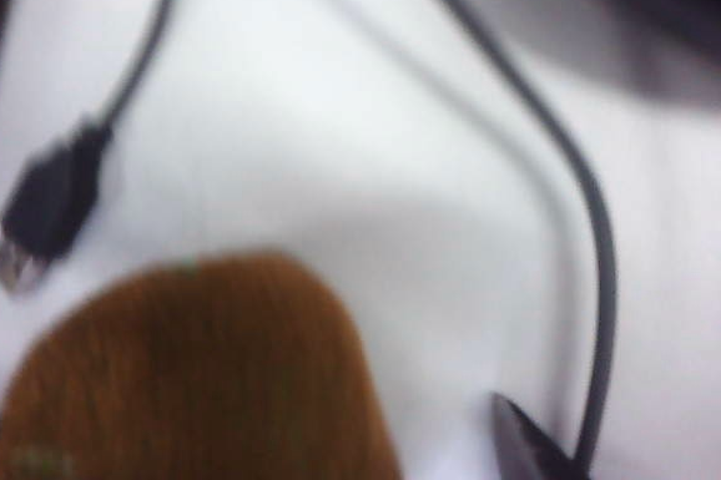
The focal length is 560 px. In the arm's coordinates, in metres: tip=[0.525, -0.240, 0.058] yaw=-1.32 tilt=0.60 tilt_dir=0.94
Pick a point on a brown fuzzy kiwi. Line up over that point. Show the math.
Brown fuzzy kiwi: at (215, 370)
Going straight down, the gripper lands at: (277, 408)
Error right in the picture ≈ -0.002 m
Error up in the picture ≈ 0.011 m
Picture right, in the arm's axes = (cos(yaw), sin(yaw)) = (cos(-1.32), sin(-1.32)) = (0.248, -0.969)
Picture up, in the arm's axes = (-sin(yaw), cos(yaw)) = (0.969, 0.248)
Move = error right · picture right + error up · picture up = -0.002 · (0.248, -0.969) + 0.011 · (0.969, 0.248) = (0.010, 0.005) m
New position = tip + move = (0.525, -0.240) + (0.010, 0.005) = (0.535, -0.235) m
Length of the move = √(0.010² + 0.005²) = 0.011 m
Already lined up (within 0.02 m)? 0.011 < 0.02, so yes
